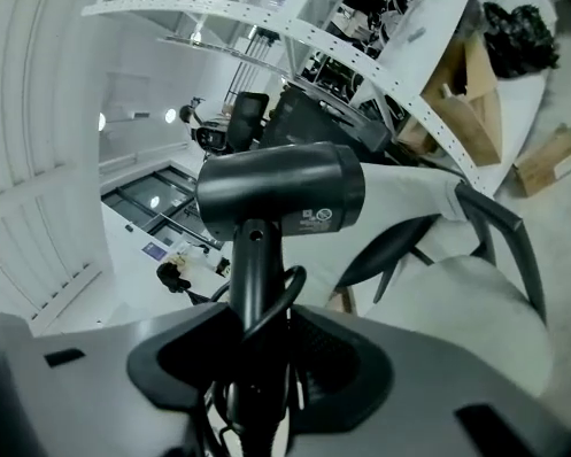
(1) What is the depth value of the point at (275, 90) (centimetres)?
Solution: 487.0 cm
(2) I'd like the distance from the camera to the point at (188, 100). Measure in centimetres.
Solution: 475.5 cm
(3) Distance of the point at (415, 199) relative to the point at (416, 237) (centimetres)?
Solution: 28.5 cm
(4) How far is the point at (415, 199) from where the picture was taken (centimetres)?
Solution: 27.0 cm
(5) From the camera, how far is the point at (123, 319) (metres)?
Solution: 1.475 m
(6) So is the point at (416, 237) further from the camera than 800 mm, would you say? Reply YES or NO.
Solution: NO
